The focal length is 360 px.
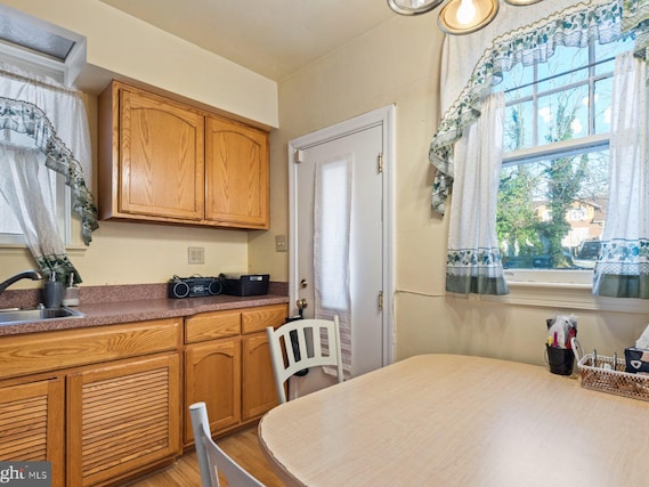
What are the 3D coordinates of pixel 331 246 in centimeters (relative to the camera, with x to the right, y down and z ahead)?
(5, 2, 236)

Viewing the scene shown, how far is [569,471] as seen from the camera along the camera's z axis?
692 millimetres

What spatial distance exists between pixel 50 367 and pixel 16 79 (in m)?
1.61

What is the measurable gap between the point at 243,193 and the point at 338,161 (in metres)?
0.81

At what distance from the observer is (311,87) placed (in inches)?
102

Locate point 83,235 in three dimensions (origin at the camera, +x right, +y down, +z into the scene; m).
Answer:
(-1.47, -0.05, 2.25)

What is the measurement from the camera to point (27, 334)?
155cm

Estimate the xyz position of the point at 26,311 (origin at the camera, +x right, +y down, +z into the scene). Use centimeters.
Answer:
(-158, 36, 197)

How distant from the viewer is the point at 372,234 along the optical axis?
2.13 metres

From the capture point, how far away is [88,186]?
224 cm

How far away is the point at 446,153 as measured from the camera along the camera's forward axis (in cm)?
174

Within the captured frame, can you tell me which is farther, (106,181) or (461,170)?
(106,181)

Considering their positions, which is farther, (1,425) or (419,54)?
(419,54)

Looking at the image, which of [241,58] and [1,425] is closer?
[1,425]

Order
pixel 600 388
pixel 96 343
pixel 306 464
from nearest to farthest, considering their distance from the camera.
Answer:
pixel 306 464 < pixel 600 388 < pixel 96 343

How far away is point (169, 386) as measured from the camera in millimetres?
1972

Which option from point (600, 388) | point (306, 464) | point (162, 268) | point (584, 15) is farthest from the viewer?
point (162, 268)

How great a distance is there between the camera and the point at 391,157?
204 cm

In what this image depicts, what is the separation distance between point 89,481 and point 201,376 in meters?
0.65

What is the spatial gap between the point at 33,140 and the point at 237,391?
190 cm

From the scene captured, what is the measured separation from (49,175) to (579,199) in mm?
2797

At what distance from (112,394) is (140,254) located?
3.33 feet

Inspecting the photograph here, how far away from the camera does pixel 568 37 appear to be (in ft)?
4.52
